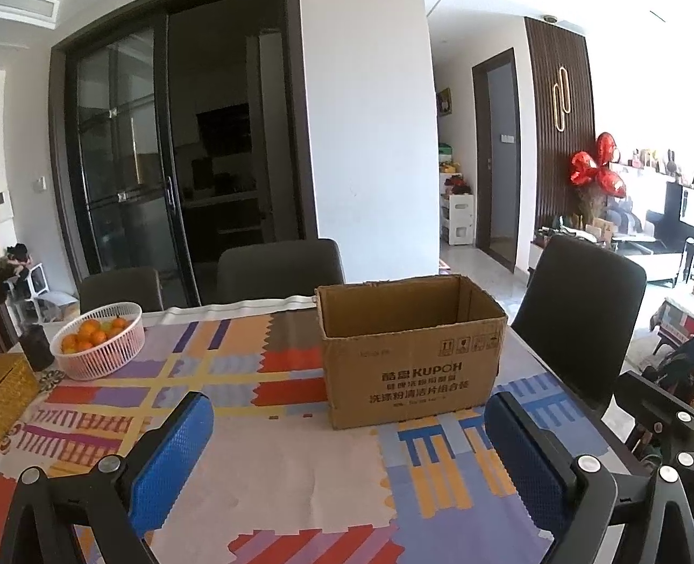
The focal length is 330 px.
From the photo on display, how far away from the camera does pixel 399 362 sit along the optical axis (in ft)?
1.24

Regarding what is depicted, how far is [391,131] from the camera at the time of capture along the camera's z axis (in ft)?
4.65

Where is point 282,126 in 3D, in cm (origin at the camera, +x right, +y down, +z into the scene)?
(-32.8, -79.3, 153.1)

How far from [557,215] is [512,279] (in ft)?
2.37

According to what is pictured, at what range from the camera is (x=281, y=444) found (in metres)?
0.40

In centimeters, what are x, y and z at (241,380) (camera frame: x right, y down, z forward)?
(-18.2, 16.7, 53.1)

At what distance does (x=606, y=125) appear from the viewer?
2.00m

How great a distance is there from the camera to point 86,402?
17.90 inches

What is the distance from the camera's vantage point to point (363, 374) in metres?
0.38

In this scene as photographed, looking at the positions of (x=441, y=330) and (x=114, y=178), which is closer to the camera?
(x=441, y=330)

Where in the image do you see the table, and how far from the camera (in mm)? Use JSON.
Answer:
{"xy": [298, 484], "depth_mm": 335}

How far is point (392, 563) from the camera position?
232 millimetres

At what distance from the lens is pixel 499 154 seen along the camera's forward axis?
10.586 ft

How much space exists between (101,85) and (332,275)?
179.7 centimetres

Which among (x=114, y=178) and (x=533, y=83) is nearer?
(x=114, y=178)

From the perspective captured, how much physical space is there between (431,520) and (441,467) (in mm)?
75

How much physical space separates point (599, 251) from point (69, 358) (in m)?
1.29

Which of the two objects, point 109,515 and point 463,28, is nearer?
point 109,515
